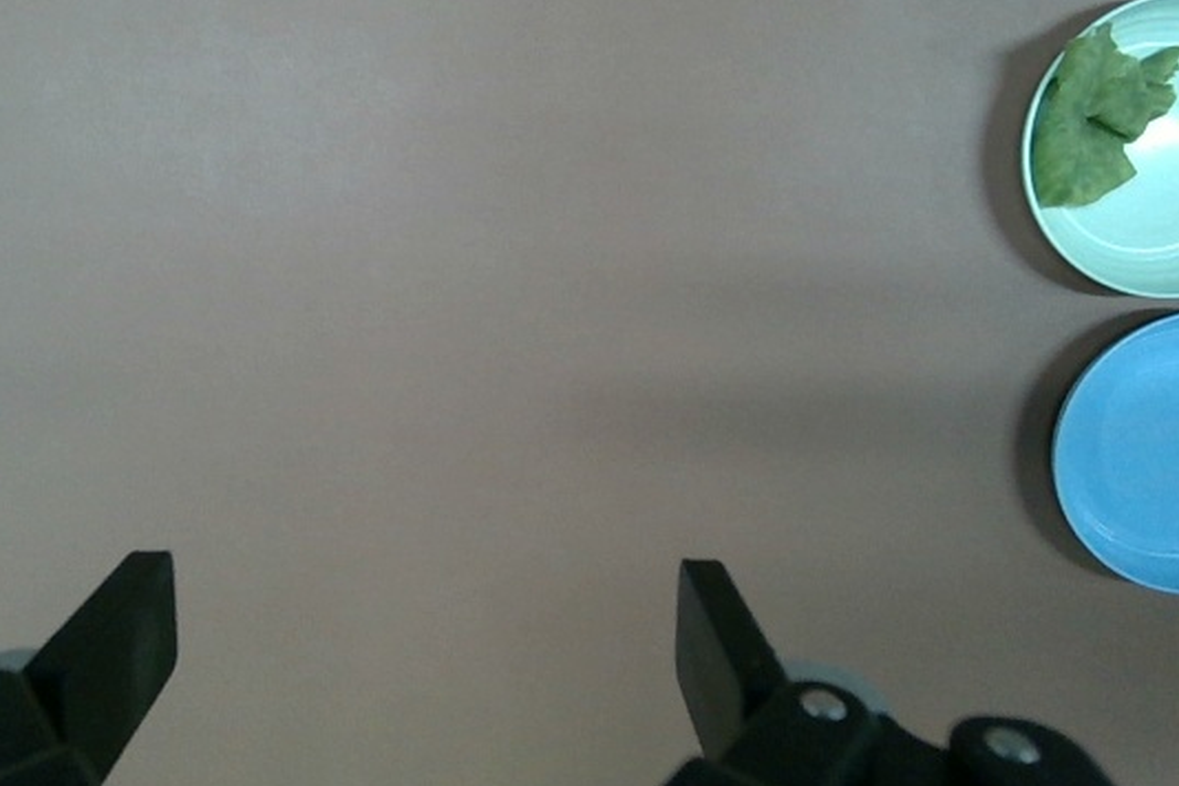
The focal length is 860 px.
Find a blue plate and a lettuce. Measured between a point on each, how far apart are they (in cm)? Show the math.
Blue plate: pixel (1120, 422), depth ≈ 58.4 cm
Lettuce: pixel (1105, 91), depth ≈ 54.2 cm
Offset in the image plane ≈ 22.3 cm
Depth offset = 58.4 − 54.2 = 4.2 cm
Total distance = √(offset in the image plane² + depth offset²) = √(22.3² + 4.2²) = 22.7 cm
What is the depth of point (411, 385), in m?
0.61
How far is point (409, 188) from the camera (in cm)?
59.5
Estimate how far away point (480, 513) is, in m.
0.62
